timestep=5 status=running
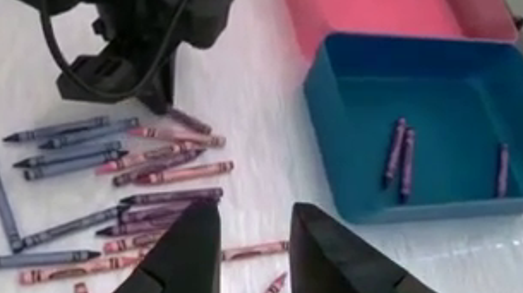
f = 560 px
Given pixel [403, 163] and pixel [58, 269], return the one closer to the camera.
Pixel [58, 269].
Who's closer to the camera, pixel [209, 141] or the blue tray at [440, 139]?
Pixel [209, 141].
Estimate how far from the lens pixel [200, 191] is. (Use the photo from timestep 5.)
~19.8 inches.
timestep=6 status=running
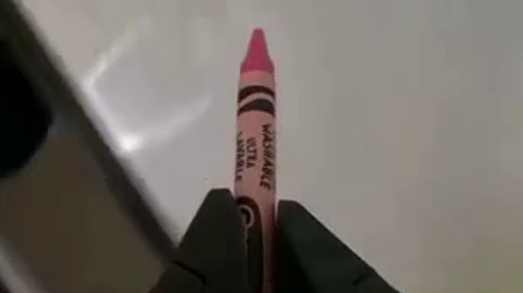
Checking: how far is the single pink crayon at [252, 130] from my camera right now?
~4.2 inches.
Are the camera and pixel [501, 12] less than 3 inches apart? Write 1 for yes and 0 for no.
0
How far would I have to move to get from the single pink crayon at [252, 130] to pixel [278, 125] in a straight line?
~3.0 inches.
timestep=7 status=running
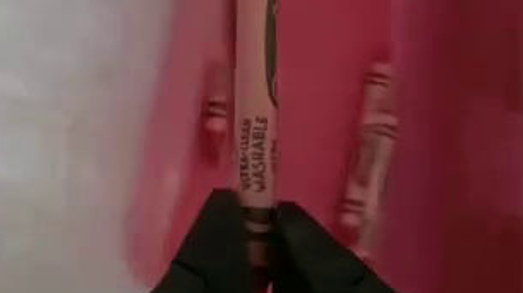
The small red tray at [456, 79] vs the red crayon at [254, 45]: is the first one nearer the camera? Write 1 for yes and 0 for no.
0
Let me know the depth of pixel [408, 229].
~9.9 inches.
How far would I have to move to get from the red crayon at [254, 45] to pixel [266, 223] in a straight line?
~1.3 inches.
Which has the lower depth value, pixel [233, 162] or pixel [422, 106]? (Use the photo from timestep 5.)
Pixel [233, 162].
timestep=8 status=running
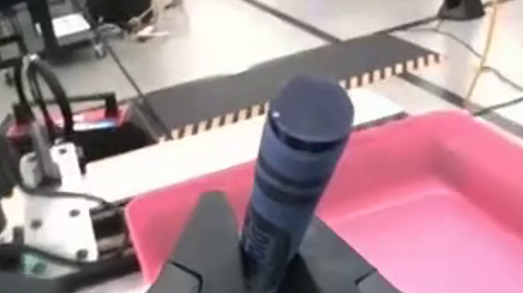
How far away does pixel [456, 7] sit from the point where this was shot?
~130.4 inches.
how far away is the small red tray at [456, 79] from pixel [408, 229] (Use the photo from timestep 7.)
~2.7 inches.
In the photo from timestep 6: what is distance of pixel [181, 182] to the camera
~8.0 inches.
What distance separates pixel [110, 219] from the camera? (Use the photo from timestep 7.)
~7.0 inches.
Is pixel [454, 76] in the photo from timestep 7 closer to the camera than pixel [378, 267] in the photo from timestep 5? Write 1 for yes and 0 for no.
0
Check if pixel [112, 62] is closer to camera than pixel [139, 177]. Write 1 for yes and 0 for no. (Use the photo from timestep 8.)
0
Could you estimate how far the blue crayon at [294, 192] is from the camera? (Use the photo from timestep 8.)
~2.8 inches.
